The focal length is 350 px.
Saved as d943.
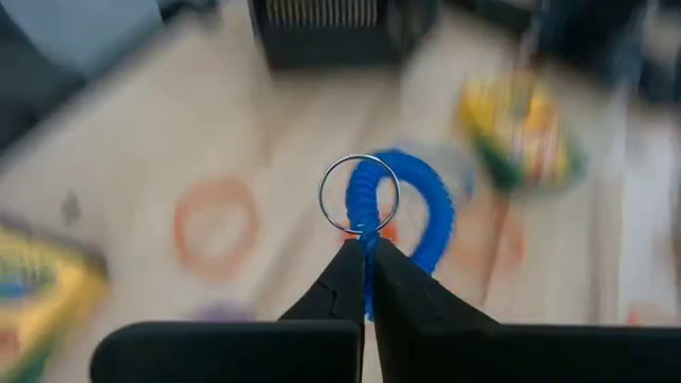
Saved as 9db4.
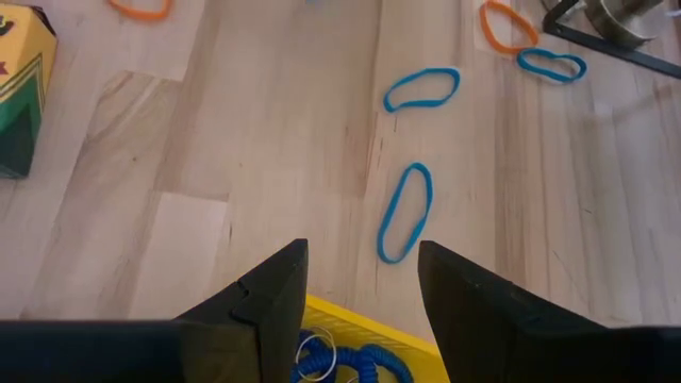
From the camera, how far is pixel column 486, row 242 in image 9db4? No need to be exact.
Looks like 27 cm.

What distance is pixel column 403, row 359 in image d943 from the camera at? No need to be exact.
The depth is 7 cm.

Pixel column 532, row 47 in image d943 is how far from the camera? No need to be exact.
37 cm, roughly.

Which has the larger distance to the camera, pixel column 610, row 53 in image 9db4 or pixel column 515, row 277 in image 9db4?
The more distant is pixel column 610, row 53 in image 9db4.

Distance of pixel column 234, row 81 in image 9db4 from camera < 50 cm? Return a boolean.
True

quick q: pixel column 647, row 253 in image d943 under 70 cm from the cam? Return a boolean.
True

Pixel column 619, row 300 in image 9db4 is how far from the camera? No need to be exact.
I'd say 29 cm.

